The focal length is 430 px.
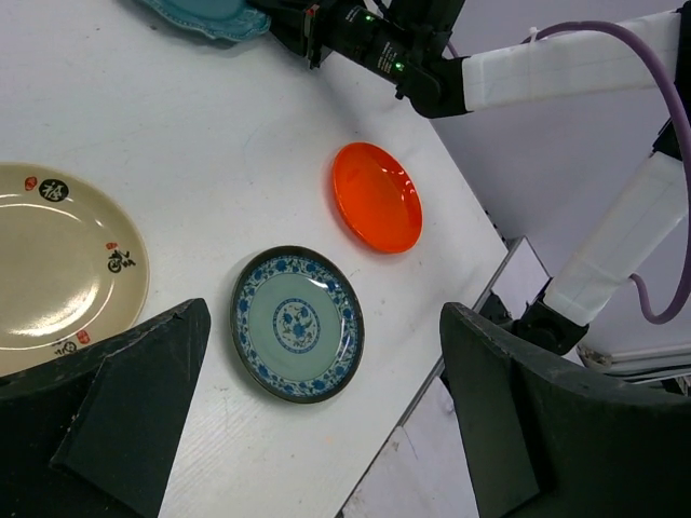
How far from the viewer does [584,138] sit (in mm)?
650

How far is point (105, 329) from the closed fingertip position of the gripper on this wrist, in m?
0.223

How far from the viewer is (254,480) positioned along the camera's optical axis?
0.344 metres

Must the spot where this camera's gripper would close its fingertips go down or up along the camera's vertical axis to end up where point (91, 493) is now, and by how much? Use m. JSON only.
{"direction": "down", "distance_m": 0.029}

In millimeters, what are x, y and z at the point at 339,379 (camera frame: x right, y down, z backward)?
(2, 113, -412)

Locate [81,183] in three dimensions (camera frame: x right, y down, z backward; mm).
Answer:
(-193, -60, -317)

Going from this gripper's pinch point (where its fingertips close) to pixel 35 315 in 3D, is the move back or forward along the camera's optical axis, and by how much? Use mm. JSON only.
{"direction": "forward", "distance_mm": 133}

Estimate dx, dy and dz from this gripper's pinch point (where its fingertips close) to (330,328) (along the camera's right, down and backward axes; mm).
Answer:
(-1, 50, -287)

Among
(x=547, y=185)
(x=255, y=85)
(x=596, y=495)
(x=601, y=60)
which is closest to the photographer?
(x=596, y=495)

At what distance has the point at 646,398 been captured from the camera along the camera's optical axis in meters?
0.062

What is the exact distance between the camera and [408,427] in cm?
46.5

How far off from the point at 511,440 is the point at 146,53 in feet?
1.491

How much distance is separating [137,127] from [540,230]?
0.670m

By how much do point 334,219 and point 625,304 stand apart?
0.587 metres

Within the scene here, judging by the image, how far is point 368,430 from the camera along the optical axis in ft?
1.415

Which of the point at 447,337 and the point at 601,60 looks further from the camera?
the point at 601,60

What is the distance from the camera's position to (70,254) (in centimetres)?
30.8

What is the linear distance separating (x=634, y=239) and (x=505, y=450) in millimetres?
404

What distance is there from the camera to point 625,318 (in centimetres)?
75.8

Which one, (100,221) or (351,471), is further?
(351,471)

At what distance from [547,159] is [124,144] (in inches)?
24.68

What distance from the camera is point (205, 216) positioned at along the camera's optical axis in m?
0.391

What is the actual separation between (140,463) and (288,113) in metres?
0.460

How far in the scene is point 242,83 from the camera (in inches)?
18.57

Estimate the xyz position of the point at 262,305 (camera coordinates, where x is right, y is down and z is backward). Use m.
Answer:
(-0.069, 0.040, -0.395)

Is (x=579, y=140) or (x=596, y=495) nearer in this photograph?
(x=596, y=495)

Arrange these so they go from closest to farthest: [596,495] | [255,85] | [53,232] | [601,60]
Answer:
[596,495] < [53,232] < [601,60] < [255,85]
